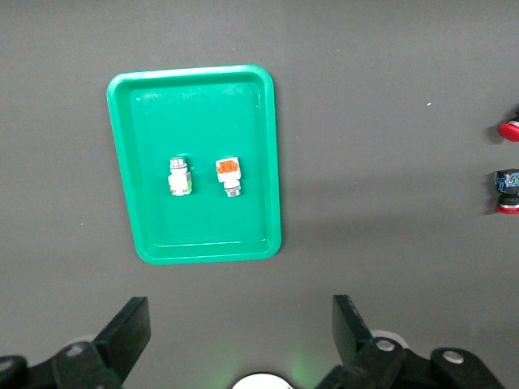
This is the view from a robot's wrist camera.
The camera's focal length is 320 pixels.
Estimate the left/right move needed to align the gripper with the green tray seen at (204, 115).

Left by 8.6 cm.

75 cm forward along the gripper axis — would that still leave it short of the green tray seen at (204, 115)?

No.

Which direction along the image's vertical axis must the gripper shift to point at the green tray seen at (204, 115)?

Up.

